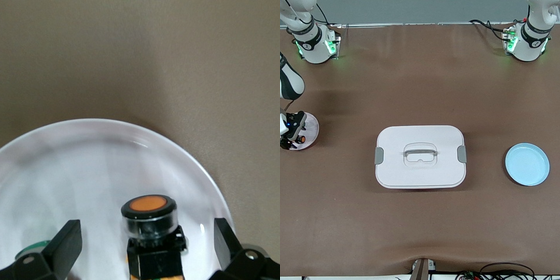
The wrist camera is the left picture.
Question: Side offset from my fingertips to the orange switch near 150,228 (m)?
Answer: right 0.004 metres

